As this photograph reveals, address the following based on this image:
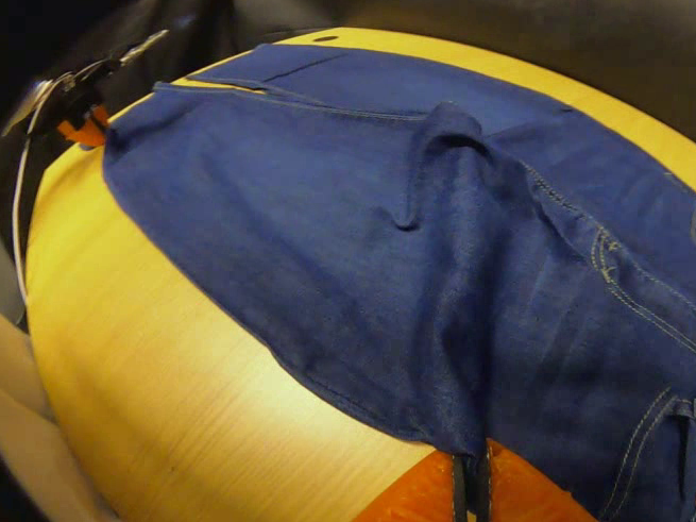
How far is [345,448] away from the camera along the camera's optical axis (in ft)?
0.47

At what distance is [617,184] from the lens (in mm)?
212

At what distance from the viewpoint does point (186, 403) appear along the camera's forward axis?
0.17 meters

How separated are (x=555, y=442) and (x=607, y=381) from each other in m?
0.05

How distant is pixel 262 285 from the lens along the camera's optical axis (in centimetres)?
20.0

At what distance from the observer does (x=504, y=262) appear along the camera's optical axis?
0.17m

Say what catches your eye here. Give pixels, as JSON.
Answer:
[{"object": "black cloth wall", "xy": [638, 43]}, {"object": "jeans", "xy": [469, 255]}]

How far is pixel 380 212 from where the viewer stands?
21.5 cm

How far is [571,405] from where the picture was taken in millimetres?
121

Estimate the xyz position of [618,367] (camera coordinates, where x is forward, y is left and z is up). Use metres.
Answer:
(0.122, -0.132, -0.059)

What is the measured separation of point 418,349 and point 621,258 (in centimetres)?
14.2

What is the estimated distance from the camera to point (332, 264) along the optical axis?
0.655 ft

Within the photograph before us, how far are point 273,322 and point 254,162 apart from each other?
167 millimetres

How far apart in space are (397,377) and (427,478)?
0.06 m

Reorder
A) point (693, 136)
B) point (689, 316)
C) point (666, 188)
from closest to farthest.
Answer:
point (689, 316)
point (666, 188)
point (693, 136)

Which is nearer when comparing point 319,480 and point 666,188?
point 319,480

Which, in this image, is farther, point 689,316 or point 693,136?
point 693,136

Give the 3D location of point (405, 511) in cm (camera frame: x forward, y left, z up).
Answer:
(7.1, -0.9, -7.9)
